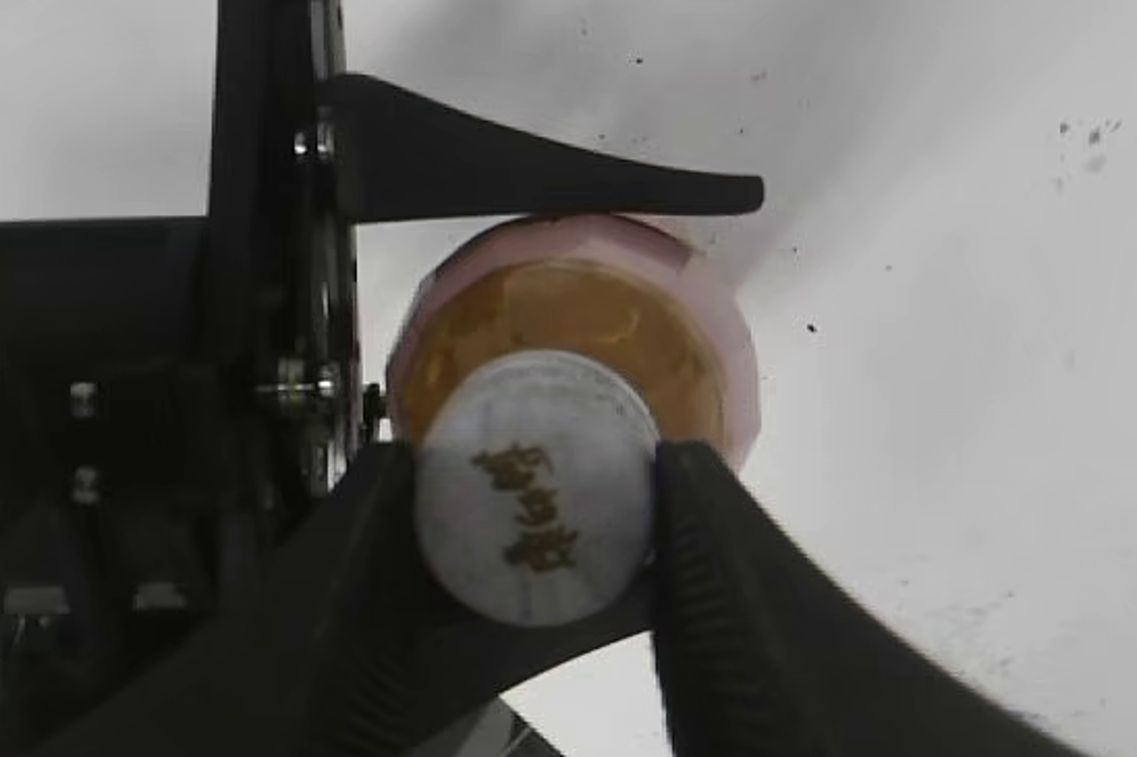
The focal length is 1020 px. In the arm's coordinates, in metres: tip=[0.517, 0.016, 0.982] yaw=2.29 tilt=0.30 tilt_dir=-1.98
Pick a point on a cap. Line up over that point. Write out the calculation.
Cap: pixel (540, 515)
Spot straight below the gripper: (538, 524)
Error right in the picture ≈ 0.002 m
Error up in the picture ≈ 0.007 m
Picture right, in the arm's axes = (cos(yaw), sin(yaw)) = (cos(2.29), sin(2.29)) = (-0.659, 0.752)
Picture up, in the arm's axes = (-sin(yaw), cos(yaw)) = (-0.752, -0.659)
Move = error right × picture right + error up × picture up = 0.002 × (-0.659, 0.752) + 0.007 × (-0.752, -0.659) = (-0.007, -0.003) m
New position = tip + move = (0.517, 0.016) + (-0.007, -0.003) = (0.510, 0.013) m
Distance to move = √((-0.007)² + (-0.003)²) = 0.008 m
Already lined up (within 0.02 m)? 0.008 < 0.02, so yes
